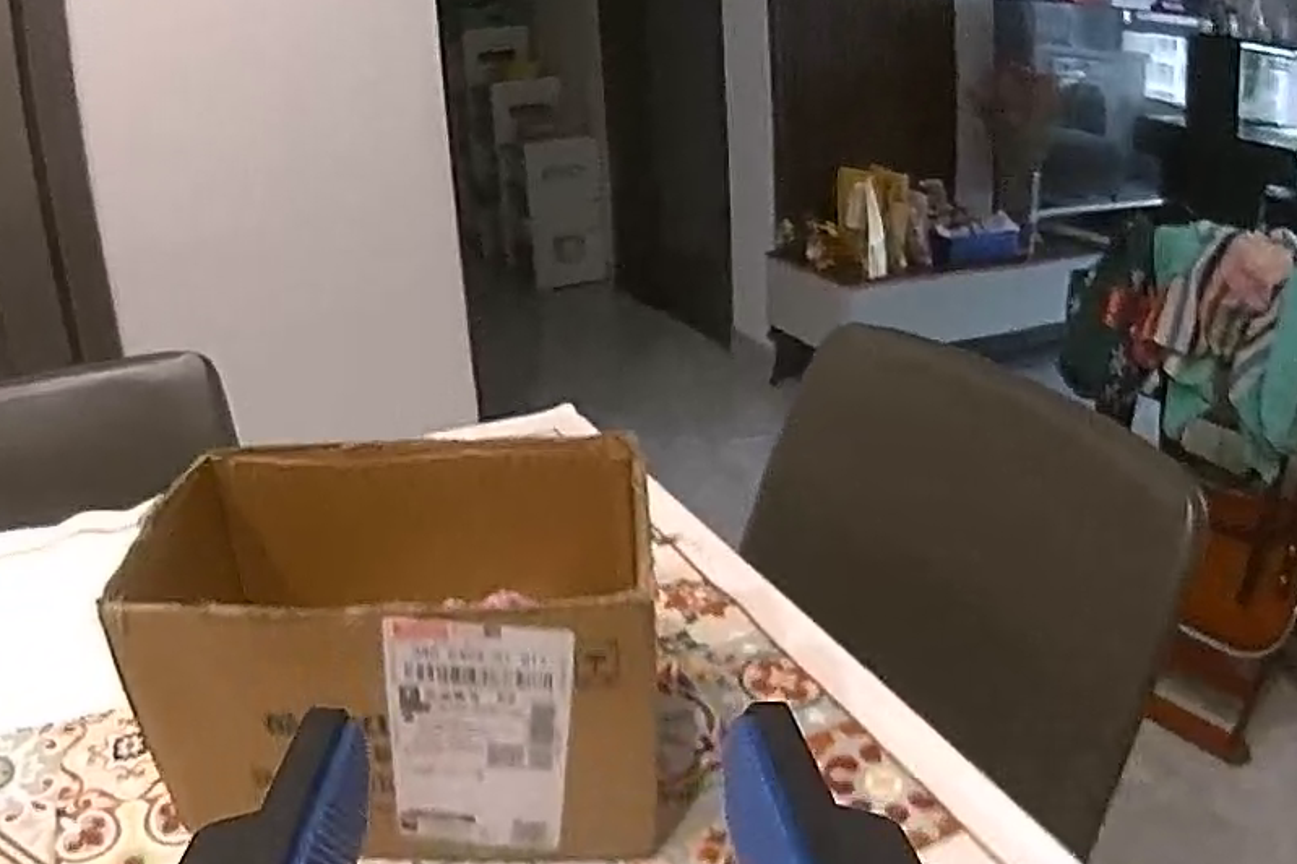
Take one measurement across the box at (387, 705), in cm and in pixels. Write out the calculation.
Real span ≈ 20.7 cm
Edge pixels: (379, 445), (393, 857)
Span in pixels = √((393 - 379)² + (857 - 445)²) = 412 px
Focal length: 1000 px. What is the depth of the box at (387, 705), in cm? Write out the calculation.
Depth = focal length × real span / span in pixels = 1000 × 20.7 / 412 = 50.2 cm
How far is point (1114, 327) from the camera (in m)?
1.268
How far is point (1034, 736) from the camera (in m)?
0.503
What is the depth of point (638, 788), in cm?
41.5
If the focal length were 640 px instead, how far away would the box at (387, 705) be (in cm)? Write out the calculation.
Depth = focal length × real span / span in pixels = 640 × 20.7 / 412 = 32.2 cm
